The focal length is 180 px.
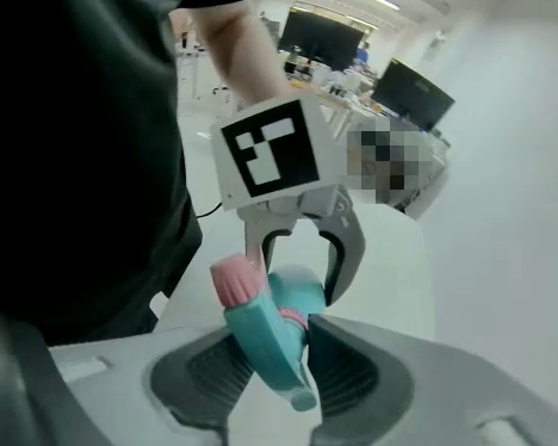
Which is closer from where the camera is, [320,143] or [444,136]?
[320,143]

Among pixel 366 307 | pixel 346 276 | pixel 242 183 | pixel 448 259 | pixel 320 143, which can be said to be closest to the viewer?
pixel 320 143

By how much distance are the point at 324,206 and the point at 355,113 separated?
1292 millimetres

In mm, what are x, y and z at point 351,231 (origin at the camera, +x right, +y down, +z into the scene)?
(66, 8, 160)

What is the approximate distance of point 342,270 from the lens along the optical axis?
175mm

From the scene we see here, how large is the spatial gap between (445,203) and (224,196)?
5.288ft

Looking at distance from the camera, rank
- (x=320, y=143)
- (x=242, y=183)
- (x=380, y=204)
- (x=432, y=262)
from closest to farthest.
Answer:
(x=320, y=143)
(x=242, y=183)
(x=380, y=204)
(x=432, y=262)

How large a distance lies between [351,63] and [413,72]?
0.44 meters

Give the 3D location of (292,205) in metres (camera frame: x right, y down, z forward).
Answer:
(0.012, -0.015, 0.154)

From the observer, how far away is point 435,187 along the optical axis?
1224 millimetres

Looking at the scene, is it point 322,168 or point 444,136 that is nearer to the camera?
point 322,168

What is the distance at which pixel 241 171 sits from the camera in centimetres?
12.3

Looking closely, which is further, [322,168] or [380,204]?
[380,204]

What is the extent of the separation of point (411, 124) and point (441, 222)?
0.79 meters

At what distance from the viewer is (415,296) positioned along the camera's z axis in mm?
369

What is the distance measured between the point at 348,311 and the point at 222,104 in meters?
2.61

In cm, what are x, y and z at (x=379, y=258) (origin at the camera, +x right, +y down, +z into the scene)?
(24.6, 8.7, 40.5)

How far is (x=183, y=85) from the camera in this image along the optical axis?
220.1 centimetres

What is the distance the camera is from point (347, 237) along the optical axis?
163 mm

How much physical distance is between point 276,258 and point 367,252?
0.746 feet

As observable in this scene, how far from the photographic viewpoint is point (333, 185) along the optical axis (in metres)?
0.13

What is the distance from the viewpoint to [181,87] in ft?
7.05

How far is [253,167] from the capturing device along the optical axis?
0.12 metres
